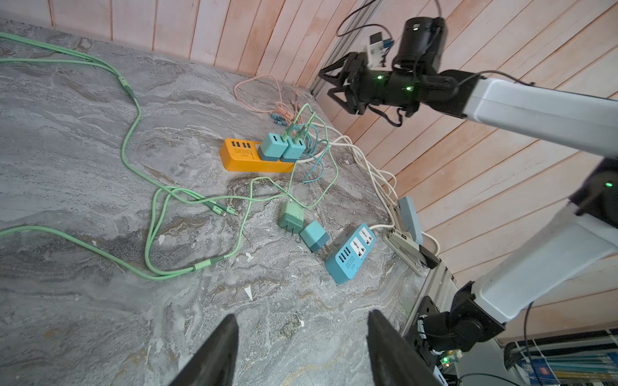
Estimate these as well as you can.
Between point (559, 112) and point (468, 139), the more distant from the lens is point (468, 139).
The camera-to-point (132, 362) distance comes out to 205 millimetres.
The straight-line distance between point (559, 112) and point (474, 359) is 529 millimetres.
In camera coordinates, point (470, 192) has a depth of 623 millimetres.
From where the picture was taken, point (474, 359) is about 517 millimetres away.
